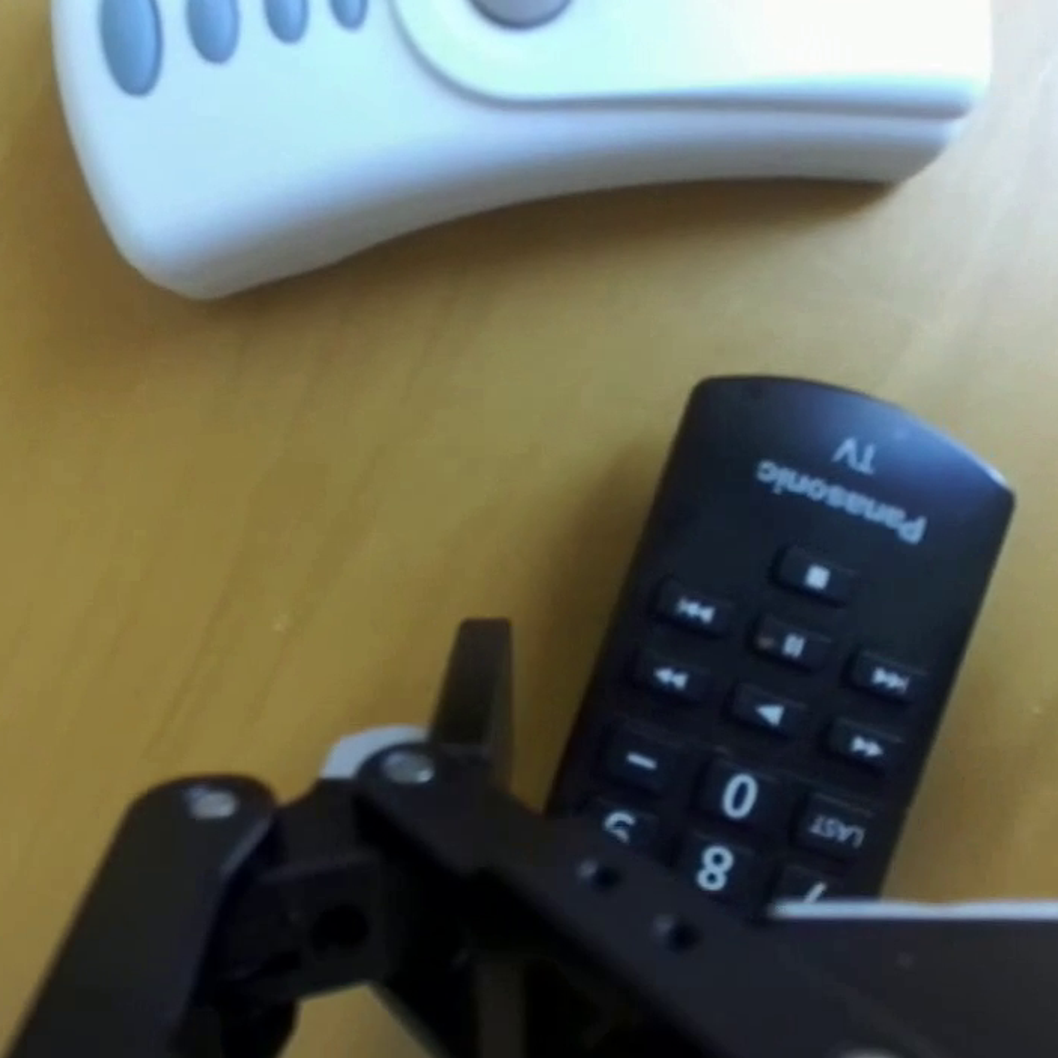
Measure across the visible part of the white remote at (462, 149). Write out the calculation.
Physical size ≈ 12.3 cm
Opposite edges: (76, 149), (941, 149)
Size in the image = 941 − 76 = 865 px
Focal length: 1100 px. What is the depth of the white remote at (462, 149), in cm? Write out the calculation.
Distance from the camera = focal length × physical size ÷ size in the image = 1100 × 12.3 ÷ 865 = 15.6 cm
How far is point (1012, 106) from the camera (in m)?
0.184
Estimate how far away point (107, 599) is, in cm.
17.4
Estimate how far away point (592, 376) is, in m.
0.180
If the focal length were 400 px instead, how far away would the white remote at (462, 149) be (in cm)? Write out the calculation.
Distance from the camera = focal length × physical size ÷ size in the image = 400 × 12.3 ÷ 865 = 5.7 cm
